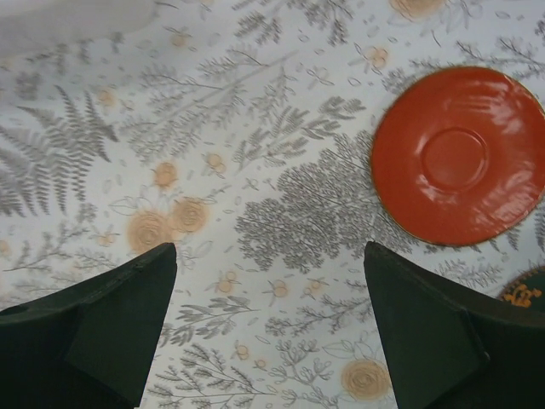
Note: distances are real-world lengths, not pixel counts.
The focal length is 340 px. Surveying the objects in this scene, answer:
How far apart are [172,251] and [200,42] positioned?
0.185 m

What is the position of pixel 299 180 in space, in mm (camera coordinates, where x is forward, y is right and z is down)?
(262, 21, -22)

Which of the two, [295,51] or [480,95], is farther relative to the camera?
[295,51]

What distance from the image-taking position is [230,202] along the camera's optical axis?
27.4cm

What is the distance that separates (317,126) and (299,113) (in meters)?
0.017

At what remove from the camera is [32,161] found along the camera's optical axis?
295mm

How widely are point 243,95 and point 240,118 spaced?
0.060ft

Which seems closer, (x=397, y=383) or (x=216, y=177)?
(x=397, y=383)

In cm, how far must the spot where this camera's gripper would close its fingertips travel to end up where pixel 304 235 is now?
12.2

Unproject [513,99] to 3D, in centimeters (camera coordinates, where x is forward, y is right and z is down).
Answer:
(21.9, 15.9, -7.2)

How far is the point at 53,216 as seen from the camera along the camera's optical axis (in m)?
0.300

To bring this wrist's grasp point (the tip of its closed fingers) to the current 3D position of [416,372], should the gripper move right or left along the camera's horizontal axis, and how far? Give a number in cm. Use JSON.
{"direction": "right", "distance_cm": 4.3}

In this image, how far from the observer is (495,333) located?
0.202 feet

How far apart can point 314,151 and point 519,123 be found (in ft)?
0.453

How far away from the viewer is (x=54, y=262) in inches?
12.11

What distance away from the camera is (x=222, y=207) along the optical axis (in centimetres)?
27.5

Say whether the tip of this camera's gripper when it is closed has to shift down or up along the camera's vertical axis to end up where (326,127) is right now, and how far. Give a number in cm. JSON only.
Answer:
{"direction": "up", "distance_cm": 8.0}

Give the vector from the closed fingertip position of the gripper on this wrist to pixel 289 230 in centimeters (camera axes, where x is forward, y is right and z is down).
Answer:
(12.0, 1.5, -0.1)

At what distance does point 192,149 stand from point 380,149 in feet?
0.476

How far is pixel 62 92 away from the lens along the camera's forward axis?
28.1 centimetres

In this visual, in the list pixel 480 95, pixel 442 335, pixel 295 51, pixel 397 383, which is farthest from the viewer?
pixel 295 51

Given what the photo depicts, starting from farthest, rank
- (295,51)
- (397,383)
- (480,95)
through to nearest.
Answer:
(295,51), (480,95), (397,383)

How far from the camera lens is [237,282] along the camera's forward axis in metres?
0.283

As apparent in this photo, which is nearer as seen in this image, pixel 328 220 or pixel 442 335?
pixel 442 335

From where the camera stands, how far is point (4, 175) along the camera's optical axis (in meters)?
0.301

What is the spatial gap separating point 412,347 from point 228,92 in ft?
0.727

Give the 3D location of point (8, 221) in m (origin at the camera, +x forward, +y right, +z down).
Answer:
(0.309, -0.246, 0.013)
